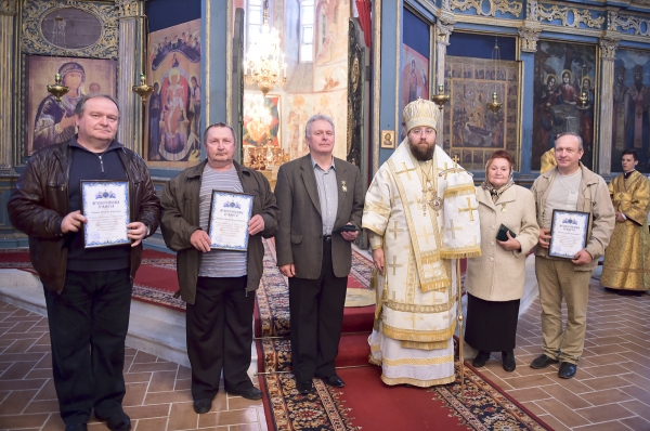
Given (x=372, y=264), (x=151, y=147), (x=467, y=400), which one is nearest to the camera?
(x=467, y=400)

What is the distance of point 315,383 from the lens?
4109mm

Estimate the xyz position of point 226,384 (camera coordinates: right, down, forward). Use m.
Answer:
(-0.73, 1.27, 3.89)

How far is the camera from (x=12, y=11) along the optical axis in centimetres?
897

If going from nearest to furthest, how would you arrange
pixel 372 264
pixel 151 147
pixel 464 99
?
pixel 372 264 < pixel 151 147 < pixel 464 99

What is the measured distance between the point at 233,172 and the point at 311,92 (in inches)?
611

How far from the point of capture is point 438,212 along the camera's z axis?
3.95 metres

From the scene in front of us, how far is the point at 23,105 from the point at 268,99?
1009 centimetres

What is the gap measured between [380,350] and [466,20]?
29.8 ft

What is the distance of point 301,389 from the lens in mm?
3945

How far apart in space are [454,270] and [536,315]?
110 inches

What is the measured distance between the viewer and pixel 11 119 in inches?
359

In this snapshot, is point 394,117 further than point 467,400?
Yes

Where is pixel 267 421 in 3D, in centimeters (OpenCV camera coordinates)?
(-39, 140, 353)

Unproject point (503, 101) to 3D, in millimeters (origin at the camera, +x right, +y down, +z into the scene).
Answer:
(4035, -2588, 11781)

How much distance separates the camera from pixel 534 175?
1205cm

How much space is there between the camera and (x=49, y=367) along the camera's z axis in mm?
4500

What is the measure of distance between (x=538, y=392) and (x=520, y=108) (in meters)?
9.08

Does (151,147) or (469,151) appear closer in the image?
(151,147)

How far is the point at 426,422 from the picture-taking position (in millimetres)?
3525

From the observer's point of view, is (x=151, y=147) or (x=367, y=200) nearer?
(x=367, y=200)

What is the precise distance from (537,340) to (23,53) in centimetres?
939

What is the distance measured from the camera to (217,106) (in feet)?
26.1
